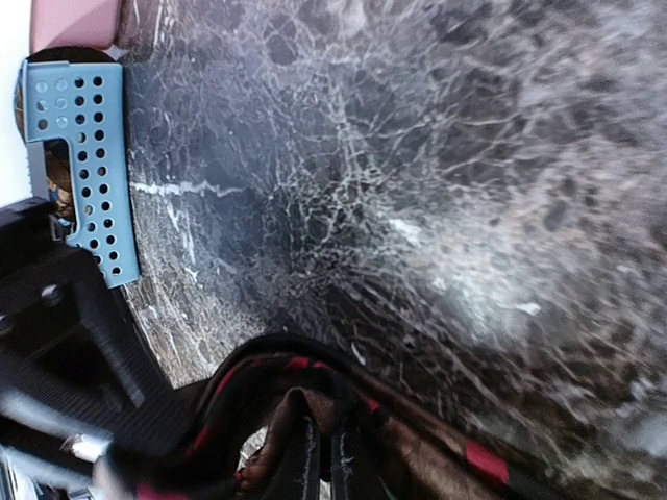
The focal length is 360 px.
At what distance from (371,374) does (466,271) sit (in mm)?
44

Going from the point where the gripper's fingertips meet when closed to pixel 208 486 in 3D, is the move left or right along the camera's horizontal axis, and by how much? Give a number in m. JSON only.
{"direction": "left", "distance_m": 0.030}

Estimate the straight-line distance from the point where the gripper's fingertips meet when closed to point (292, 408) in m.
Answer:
0.012

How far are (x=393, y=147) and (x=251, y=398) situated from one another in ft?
0.274

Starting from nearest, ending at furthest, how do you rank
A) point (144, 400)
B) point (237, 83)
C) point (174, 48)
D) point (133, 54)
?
point (144, 400) < point (237, 83) < point (174, 48) < point (133, 54)

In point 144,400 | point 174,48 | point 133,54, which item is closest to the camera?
point 144,400

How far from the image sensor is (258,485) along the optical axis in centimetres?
7.5

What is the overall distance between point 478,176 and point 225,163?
0.322ft

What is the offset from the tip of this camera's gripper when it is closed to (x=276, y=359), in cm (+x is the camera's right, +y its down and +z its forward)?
(-1.5, -1.8, 1.2)

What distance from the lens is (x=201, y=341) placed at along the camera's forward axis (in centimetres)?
20.2

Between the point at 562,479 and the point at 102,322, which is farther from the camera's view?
the point at 102,322

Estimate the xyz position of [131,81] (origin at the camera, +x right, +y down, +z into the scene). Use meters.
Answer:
(-0.143, -0.126, 0.219)

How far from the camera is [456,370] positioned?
0.074 m

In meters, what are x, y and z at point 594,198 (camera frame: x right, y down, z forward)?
(0.044, -0.008, 0.046)

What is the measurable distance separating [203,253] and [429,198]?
125mm

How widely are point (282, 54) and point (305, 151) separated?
0.101 ft

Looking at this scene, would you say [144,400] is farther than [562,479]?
Yes

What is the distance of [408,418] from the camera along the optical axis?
84 millimetres

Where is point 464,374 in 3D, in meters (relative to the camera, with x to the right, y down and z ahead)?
(0.031, 0.028, 0.072)

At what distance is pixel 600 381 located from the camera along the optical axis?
0.049m

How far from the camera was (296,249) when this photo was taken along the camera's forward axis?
0.355ft

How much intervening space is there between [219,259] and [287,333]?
2.02 inches

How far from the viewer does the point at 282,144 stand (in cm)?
10.2

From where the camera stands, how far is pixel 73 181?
0.225 m

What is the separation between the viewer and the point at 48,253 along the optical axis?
10.2 centimetres

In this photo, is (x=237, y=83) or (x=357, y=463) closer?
(x=357, y=463)

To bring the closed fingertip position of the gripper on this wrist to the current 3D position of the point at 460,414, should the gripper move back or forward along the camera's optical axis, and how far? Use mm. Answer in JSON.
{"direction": "back", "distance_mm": 19}
